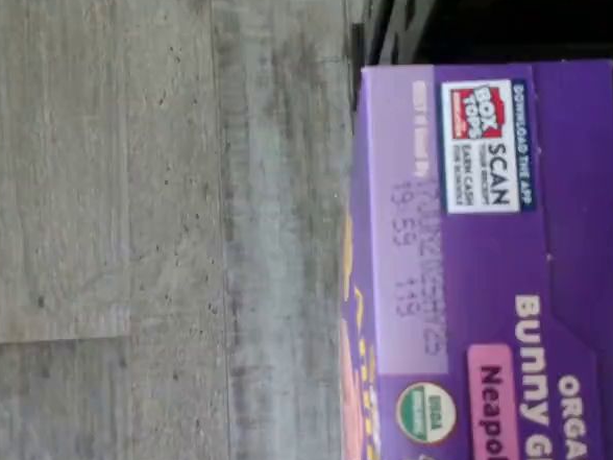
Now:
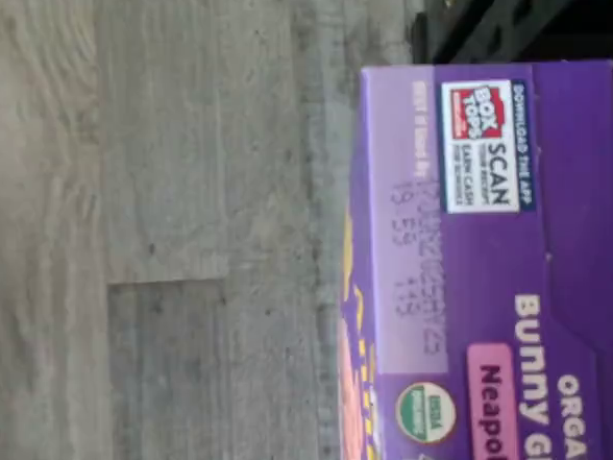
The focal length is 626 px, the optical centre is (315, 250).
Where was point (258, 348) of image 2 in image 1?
[162, 421]
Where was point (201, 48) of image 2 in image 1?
[106, 68]
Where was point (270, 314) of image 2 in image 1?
[179, 379]
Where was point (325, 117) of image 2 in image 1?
[250, 145]
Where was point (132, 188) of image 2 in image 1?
[22, 229]
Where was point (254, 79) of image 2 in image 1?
[167, 103]
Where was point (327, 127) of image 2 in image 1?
[252, 157]
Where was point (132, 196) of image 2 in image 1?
[21, 239]
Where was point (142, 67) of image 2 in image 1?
[38, 91]
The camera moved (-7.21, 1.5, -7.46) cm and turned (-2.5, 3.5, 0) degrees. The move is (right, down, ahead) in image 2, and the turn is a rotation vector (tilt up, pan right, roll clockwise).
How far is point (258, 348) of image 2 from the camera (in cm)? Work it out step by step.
In image 1: (162, 421)
Lens distortion: small
Corrected for the turn = (162, 421) rotated by (2.5, -3.5, 0) degrees = (123, 395)
Shift in x = 123 - 258 = -135 px
Pixels from centre = 123 - 315 = -192 px
Depth = (focal length · move right - pixels from centre · move ahead) / shift = (626 · (-7.21) - (-192) · (-7.46)) / (-135) = (-4513.46 - 1432.32) / (-135) = -5945.78 / (-135) = 44.0 cm
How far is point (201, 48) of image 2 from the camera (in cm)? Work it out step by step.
In image 1: (106, 68)
Lens distortion: small
Corrected for the turn = (106, 68) rotated by (2.5, -3.5, 0) degrees = (59, 33)
Shift in x = 59 - 201 = -142 px
Pixels from centre = 59 - 315 = -256 px
Depth = (focal length · move right - pixels from centre · move ahead) / shift = (626 · (-7.21) - (-256) · (-7.46)) / (-142) = (-4513.46 - 1909.76) / (-142) = -6423.22 / (-142) = 45.2 cm
